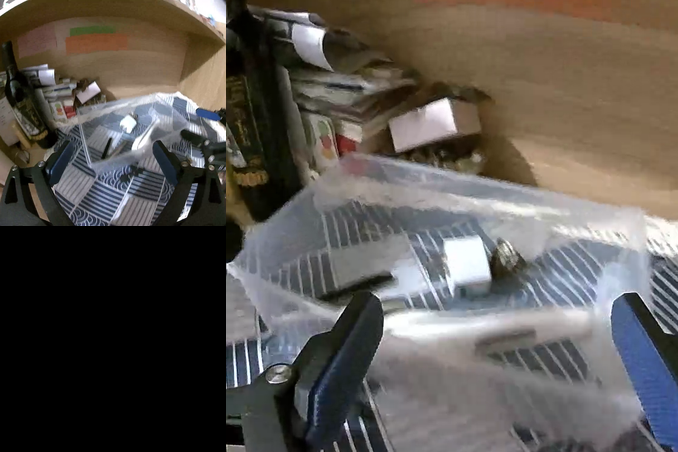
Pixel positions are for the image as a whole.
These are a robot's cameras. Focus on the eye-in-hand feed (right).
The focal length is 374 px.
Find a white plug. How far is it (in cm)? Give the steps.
Position in the image: (467, 266)
Edge pixels: (462, 237), (470, 288)
Span in the image = √((470 − 462)² + (288 − 237)²) = 52 px
True span ≈ 3.8 cm
Distance from the camera = focal length × true span / span in the image = 374 × 3.8 / 52 = 27.3 cm
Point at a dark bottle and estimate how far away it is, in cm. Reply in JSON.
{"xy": [243, 107], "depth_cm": 27.3}
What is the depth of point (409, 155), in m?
0.37
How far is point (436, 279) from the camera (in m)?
0.30
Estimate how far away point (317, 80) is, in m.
0.32
